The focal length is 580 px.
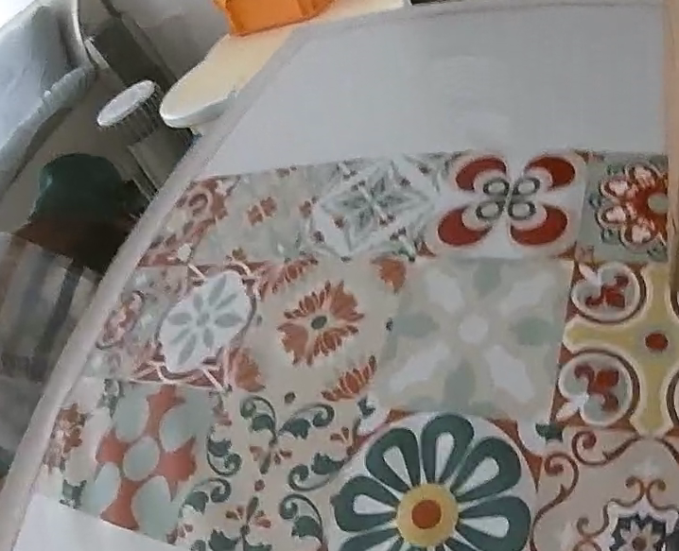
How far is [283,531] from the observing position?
254 mm

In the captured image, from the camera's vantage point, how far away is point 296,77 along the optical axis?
0.579m

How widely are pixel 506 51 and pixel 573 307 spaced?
298 mm

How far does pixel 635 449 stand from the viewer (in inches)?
8.33

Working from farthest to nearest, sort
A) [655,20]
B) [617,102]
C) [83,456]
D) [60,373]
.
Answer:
[655,20]
[60,373]
[617,102]
[83,456]

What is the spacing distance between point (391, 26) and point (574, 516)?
535 mm

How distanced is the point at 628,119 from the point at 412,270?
0.189 meters

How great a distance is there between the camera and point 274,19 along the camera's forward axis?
1.463 meters

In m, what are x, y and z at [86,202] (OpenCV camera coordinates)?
(-0.250, -0.080, 0.532)

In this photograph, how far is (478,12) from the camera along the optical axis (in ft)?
1.809

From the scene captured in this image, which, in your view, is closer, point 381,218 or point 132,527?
point 132,527

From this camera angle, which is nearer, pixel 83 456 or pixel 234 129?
pixel 83 456

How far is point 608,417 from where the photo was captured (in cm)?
22.7

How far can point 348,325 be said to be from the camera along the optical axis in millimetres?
322

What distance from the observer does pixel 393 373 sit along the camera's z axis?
0.945ft

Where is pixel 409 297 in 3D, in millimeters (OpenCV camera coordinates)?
(39, 12, 317)

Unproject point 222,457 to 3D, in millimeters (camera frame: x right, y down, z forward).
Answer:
(-65, 93, 297)

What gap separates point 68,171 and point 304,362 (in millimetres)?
355

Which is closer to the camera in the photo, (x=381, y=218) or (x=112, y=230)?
(x=381, y=218)

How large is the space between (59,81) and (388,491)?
197.3cm

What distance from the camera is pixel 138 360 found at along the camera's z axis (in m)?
0.380

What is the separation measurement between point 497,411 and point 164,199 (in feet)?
1.221

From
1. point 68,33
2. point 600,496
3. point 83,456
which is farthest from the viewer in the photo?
point 68,33
